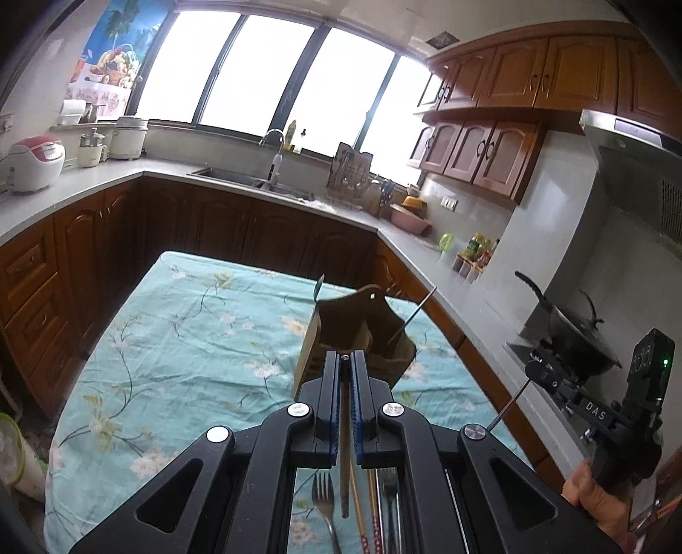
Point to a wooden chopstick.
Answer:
[344,460]

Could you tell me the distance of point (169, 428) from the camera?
25.4 centimetres

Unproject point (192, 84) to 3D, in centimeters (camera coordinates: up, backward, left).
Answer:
(155.7, -131.7, 107.3)

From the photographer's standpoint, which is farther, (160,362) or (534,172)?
(534,172)

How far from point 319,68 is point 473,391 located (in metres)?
2.035

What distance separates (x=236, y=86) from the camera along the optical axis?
1.396 meters

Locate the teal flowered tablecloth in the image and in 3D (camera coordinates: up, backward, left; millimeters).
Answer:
[179,341], at (-76, -387, 259)

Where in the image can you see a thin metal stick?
(425, 299)

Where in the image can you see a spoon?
(317, 287)

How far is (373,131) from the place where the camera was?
1659 millimetres

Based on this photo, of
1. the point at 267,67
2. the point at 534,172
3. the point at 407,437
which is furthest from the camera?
the point at 267,67

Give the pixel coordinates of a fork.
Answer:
(325, 503)

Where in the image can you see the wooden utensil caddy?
(362, 337)

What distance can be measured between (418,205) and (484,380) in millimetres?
1709

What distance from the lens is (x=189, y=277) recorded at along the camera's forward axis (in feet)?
1.803

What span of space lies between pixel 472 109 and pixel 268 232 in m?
1.385

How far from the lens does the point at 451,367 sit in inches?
23.95

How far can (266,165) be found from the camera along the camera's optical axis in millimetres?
1670

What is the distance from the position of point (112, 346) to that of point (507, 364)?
2.911 ft

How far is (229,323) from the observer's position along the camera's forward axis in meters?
0.476

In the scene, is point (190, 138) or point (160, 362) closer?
point (160, 362)

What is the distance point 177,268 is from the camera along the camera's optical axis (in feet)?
1.839

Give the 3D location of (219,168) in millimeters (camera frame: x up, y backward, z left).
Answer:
(892, -1626, 829)
